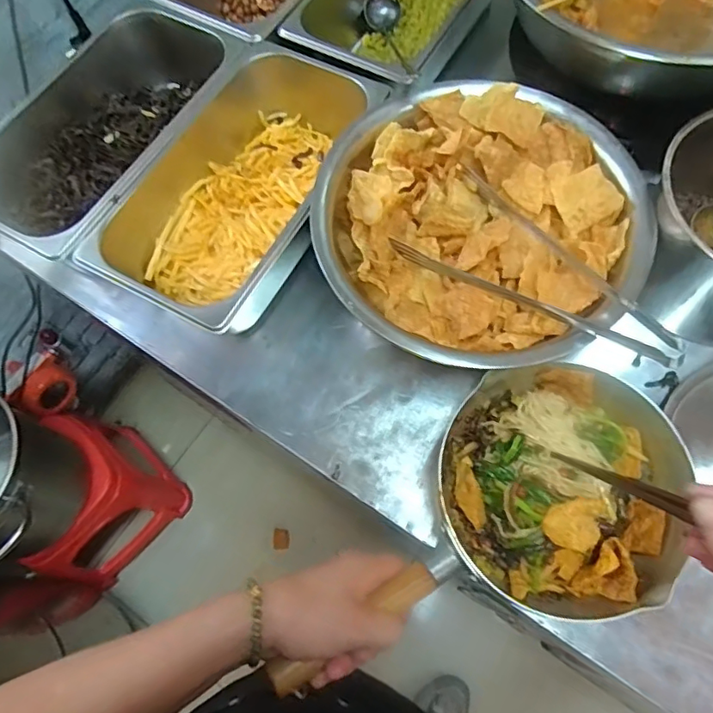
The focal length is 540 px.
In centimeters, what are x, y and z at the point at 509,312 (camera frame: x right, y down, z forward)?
(15.0, -4.3, 52.3)

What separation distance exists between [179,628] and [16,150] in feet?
1.791

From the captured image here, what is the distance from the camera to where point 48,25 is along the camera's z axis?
82.3 cm

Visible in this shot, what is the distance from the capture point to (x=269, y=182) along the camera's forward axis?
0.609 metres

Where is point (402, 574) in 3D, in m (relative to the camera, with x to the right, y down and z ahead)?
(0.035, 0.162, 0.403)

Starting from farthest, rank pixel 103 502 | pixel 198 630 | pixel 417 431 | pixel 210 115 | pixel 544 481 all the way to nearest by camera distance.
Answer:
pixel 103 502 > pixel 210 115 > pixel 417 431 > pixel 544 481 > pixel 198 630

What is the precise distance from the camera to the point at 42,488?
1028 mm

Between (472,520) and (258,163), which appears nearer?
(472,520)

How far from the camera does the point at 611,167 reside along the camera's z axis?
52.5cm

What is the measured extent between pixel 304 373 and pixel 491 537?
0.780 ft

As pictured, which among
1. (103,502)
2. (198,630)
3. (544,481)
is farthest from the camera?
(103,502)

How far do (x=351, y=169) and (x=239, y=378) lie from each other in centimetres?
24.3

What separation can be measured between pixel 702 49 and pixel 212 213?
514 mm

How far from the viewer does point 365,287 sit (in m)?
0.571

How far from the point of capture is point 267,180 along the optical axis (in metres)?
0.611

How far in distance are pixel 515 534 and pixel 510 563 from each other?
0.96 inches

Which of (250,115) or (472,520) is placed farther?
(250,115)

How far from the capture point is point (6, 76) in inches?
32.75

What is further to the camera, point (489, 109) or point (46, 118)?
point (46, 118)

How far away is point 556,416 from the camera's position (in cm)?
48.6

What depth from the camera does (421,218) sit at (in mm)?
571

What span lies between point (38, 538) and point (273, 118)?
855 millimetres

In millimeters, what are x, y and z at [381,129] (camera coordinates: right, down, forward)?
(27, -234, 560)
